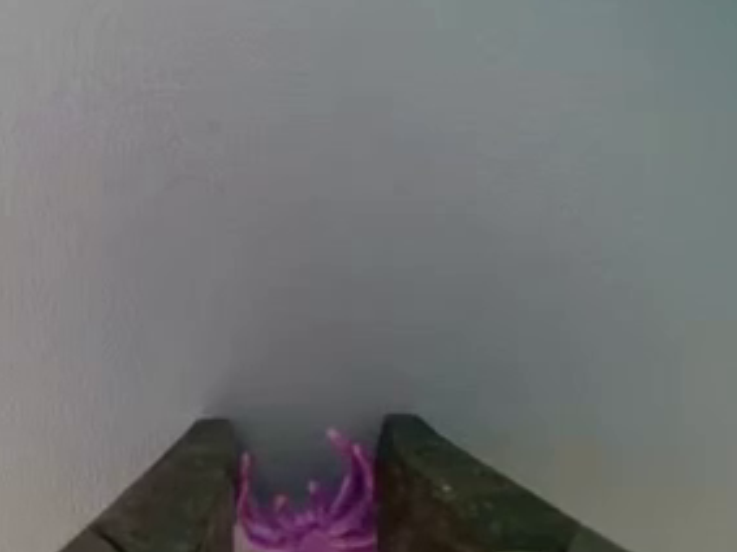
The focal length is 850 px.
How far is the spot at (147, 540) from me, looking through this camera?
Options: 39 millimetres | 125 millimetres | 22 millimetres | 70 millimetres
70 millimetres

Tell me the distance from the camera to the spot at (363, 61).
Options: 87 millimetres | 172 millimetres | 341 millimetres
87 millimetres

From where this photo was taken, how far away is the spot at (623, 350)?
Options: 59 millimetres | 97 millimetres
97 millimetres

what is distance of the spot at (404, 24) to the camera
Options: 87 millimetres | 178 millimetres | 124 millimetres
87 millimetres

